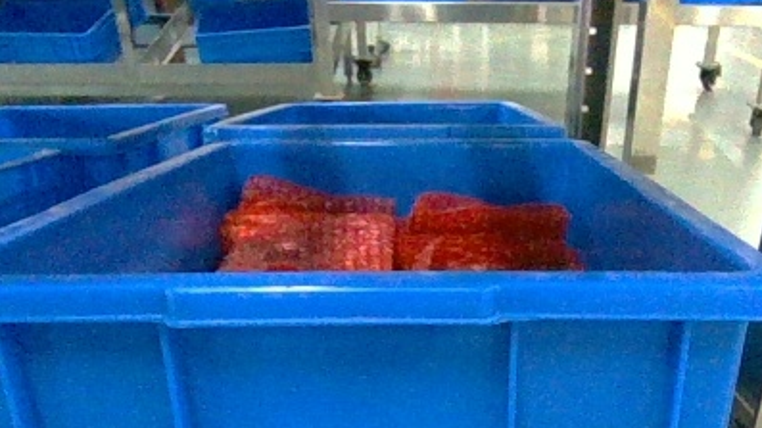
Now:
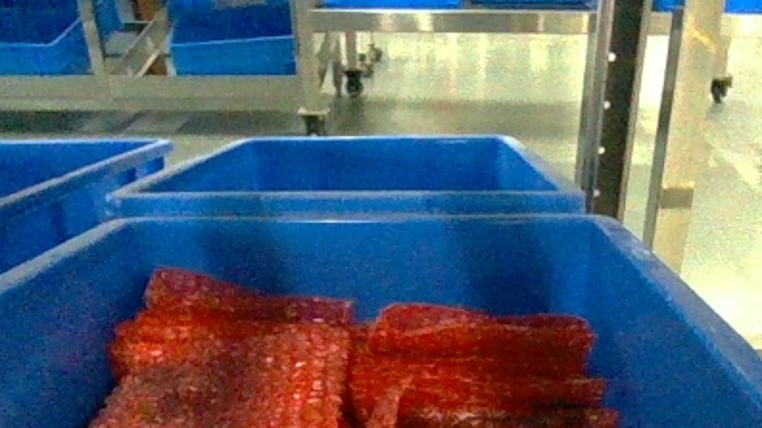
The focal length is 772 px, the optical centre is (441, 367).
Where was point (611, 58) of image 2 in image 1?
[591, 30]
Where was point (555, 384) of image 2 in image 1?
[541, 250]
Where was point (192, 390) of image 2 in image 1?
[286, 249]
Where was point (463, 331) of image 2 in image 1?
[476, 210]
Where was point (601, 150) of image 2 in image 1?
[584, 109]
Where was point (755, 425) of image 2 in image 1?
[650, 214]
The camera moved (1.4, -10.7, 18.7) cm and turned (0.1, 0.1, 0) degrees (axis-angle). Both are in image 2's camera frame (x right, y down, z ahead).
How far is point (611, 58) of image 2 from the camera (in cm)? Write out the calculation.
Match in image 1: (591, 30)
Lens distortion: small
Corrected for the turn = (591, 30) rotated by (-0.1, -0.1, 0) degrees = (589, 32)
Parallax in y = 32 - 58 = -26 px
Pixels from centre = 32 - 367 = -335 px
Depth = (focal length * move down - pixels from centre * move ahead) / parallax = (772 * (-10.7) - (-335) * 18.7) / (-26) = (-8260.4 - (-6264.5)) / (-26) = -1995.9 / (-26) = 76.8 cm
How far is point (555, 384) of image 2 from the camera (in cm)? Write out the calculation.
Match in image 1: (541, 250)
Lens distortion: small
Corrected for the turn = (541, 250) rotated by (-0.1, -0.1, 0) degrees = (540, 251)
Parallax in y = 251 - 384 = -133 px
Pixels from centre = 251 - 367 = -116 px
Depth = (focal length * move down - pixels from centre * move ahead) / parallax = (772 * (-10.7) - (-116) * 18.7) / (-133) = (-8260.4 - (-2169.2)) / (-133) = -6091.2 / (-133) = 45.8 cm
